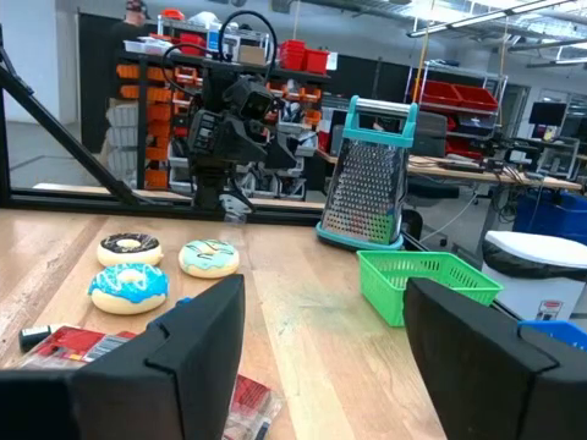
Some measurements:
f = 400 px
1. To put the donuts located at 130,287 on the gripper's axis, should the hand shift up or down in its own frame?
Down.
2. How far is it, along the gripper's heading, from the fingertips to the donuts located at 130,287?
Approximately 27.5 centimetres.
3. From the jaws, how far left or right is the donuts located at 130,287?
Left by 17.7 centimetres.
